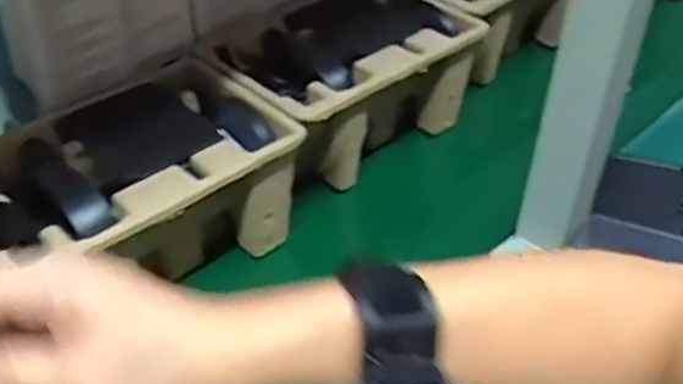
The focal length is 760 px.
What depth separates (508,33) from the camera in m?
0.772

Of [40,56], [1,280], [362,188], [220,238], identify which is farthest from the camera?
[362,188]

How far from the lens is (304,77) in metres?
0.609

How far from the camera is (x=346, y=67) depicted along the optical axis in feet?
2.027

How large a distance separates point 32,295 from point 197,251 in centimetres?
30.1

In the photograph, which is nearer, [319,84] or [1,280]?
[1,280]

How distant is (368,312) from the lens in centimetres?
29.8

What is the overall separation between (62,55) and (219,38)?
5.74 inches

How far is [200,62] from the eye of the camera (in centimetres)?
60.8

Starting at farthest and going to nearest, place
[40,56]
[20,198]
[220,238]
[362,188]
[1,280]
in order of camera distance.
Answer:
[362,188]
[220,238]
[40,56]
[20,198]
[1,280]

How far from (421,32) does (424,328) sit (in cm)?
41.1

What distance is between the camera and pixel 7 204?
1.542 ft

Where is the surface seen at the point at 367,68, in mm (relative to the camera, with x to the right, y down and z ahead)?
(20, -98, 601)

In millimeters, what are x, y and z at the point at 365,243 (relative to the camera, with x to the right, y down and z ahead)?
(22, 47, 696)

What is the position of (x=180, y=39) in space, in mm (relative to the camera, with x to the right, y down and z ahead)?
(-136, -129, 636)

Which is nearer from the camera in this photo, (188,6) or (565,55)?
(565,55)

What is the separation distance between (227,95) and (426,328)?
325 mm

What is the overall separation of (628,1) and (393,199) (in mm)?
323

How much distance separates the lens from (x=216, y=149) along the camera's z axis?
0.524 m

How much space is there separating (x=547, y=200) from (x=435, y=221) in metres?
0.259

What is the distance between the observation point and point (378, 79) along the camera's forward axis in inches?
23.35

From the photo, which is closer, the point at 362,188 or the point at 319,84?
the point at 319,84

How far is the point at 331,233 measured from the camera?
678 mm
